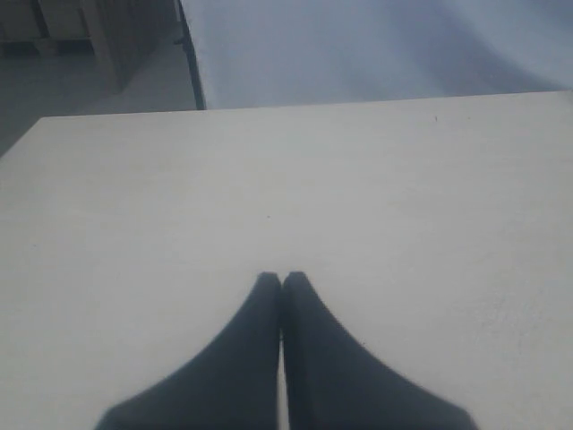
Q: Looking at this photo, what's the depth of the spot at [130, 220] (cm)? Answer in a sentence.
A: Along the camera's viewing axis, the spot at [130, 220] is 44.8 cm out.
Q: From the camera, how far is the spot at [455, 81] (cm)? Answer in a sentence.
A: The range from the camera to the spot at [455, 81] is 89.2 cm.
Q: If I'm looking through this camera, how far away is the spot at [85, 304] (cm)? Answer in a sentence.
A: In this image, the depth of the spot at [85, 304] is roughly 36.0 cm.
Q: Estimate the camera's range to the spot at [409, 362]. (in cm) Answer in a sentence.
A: The depth of the spot at [409, 362] is 29.8 cm.
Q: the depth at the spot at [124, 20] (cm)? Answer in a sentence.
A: Measured from the camera, the spot at [124, 20] is 271.5 cm away.
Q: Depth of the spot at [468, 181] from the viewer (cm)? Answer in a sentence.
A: The spot at [468, 181] has a depth from the camera of 47.3 cm.
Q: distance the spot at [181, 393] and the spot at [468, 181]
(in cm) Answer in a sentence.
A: The Euclidean distance from the spot at [181, 393] to the spot at [468, 181] measures 46.4 cm.
